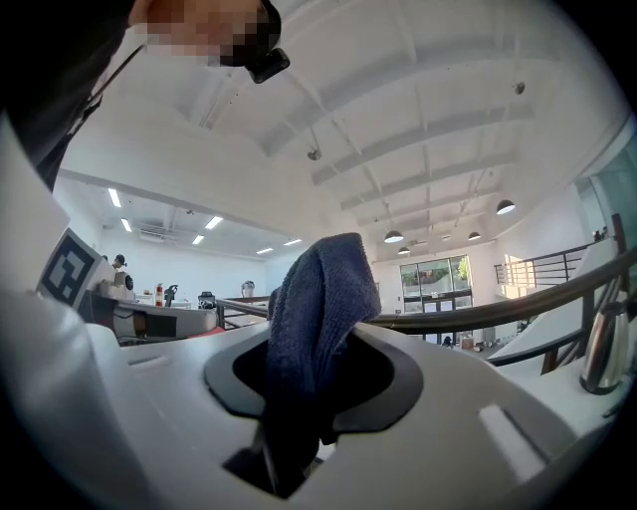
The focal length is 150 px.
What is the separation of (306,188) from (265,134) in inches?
57.55

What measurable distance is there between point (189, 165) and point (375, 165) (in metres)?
3.42

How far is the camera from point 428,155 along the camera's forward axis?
2437 mm

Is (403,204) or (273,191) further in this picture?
(403,204)

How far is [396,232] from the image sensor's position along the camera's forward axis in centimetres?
330.8

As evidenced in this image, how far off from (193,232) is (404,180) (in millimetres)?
7438

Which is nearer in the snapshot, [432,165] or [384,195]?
[432,165]

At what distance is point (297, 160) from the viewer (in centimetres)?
277.7

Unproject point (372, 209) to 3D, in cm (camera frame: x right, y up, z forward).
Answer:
(188.7, 142.7, 479.4)

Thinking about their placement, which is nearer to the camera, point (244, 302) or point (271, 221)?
point (244, 302)

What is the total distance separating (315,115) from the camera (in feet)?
5.76

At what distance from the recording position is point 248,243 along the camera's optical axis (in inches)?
276.81

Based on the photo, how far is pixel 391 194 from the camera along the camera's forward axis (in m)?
3.64

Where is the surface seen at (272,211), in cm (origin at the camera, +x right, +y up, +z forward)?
(-73.4, 67.4, 241.3)

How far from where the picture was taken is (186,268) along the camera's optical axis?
5.26 m

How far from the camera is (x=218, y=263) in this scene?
20.878 ft

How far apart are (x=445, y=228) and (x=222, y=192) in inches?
291.68
